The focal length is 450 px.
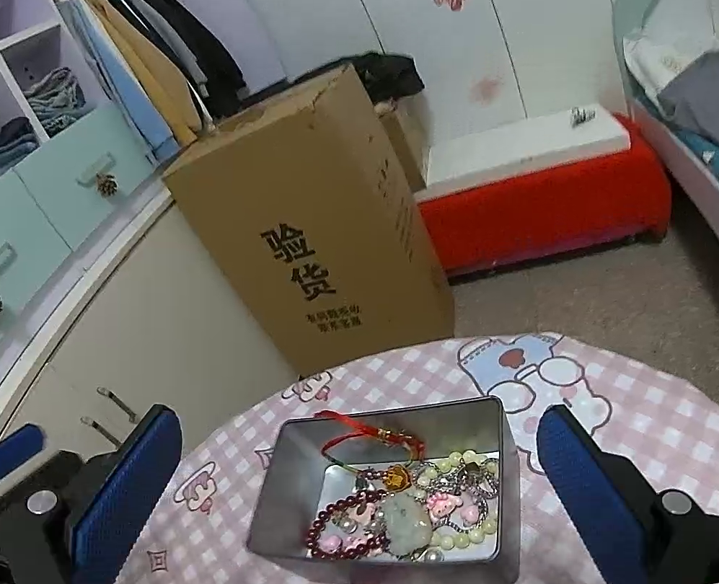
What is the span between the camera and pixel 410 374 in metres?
0.357

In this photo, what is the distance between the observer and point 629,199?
1.120 meters

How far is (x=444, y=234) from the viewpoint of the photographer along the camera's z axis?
131.5 cm

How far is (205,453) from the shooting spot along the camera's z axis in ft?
1.257

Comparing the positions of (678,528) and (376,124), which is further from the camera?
(376,124)

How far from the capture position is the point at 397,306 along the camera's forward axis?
109.1 centimetres

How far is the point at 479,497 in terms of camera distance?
9.75 inches

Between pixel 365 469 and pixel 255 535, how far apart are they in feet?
0.324

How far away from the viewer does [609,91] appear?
1226mm

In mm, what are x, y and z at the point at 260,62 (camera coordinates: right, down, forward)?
(-326, -758, 1312)

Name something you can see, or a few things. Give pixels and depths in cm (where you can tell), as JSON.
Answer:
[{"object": "red cord bracelet", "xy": [360, 438]}, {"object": "grey metal tin", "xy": [288, 494], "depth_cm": 26.6}, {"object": "pale jade pendant", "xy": [407, 520], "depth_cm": 25.2}, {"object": "tall cardboard box", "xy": [316, 220], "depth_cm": 94.9}, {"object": "dark red bead bracelet", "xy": [338, 537]}, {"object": "red bench", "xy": [547, 205], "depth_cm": 119.2}]

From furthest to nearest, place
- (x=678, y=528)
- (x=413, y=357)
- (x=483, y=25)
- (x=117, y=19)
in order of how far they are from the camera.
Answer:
(x=483, y=25) > (x=117, y=19) > (x=413, y=357) > (x=678, y=528)

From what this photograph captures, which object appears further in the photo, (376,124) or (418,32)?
(418,32)

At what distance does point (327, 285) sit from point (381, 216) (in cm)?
23.4

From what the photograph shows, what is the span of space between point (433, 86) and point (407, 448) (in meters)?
1.359

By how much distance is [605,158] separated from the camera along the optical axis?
1077 millimetres

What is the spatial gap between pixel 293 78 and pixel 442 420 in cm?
143.2

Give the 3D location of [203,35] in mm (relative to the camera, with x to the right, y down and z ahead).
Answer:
(-487, -796, 1161)
